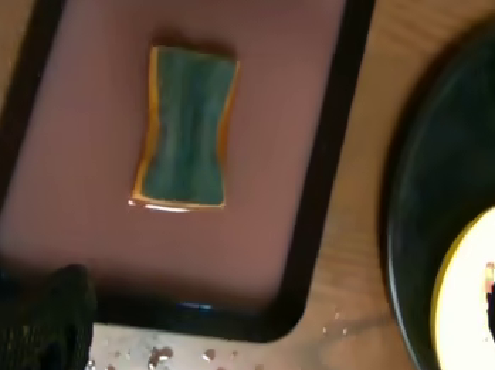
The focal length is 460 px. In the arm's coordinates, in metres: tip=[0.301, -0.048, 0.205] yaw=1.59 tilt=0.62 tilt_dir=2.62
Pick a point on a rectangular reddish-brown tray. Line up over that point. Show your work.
Rectangular reddish-brown tray: pixel (63, 85)
Spot straight below the gripper: (180, 204)
Gap right in the image ≈ -0.068 m
Gap up in the image ≈ 0.069 m
Image right, in the arm's axes = (cos(yaw), sin(yaw)) = (cos(1.59), sin(1.59)) = (-0.019, 1.000)
Image up, in the arm's axes = (-sin(yaw), cos(yaw)) = (-1.000, -0.019)
Move = gap right × image right + gap up × image up = -0.068 × (-0.019, 1.000) + 0.069 × (-1.000, -0.019) = (-0.068, -0.069) m
Target = tip + move = (0.301, -0.048) + (-0.068, -0.069) = (0.233, -0.117) m
Length of the move = √((-0.068)² + (-0.069)²) = 0.097 m
Lined up to begin with (within 0.02 m)? 0.097 ≥ 0.02, so no
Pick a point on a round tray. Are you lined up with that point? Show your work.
Round tray: pixel (412, 213)
Spot straight below the gripper: (180, 204)
Gap right in the image ≈ 0.173 m
Gap up in the image ≈ -0.013 m
Image right, in the arm's axes = (cos(yaw), sin(yaw)) = (cos(1.59), sin(1.59)) = (-0.019, 1.000)
Image up, in the arm's axes = (-sin(yaw), cos(yaw)) = (-1.000, -0.019)
Move = gap right × image right + gap up × image up = 0.173 × (-0.019, 1.000) + (-0.013) × (-1.000, -0.019) = (0.010, 0.173) m
Target = tip + move = (0.301, -0.048) + (0.010, 0.173) = (0.311, 0.125) m
Length of the move = √(0.010² + 0.173²) = 0.173 m
Lined up (within 0.02 m)? 0.173 ≥ 0.02, so no
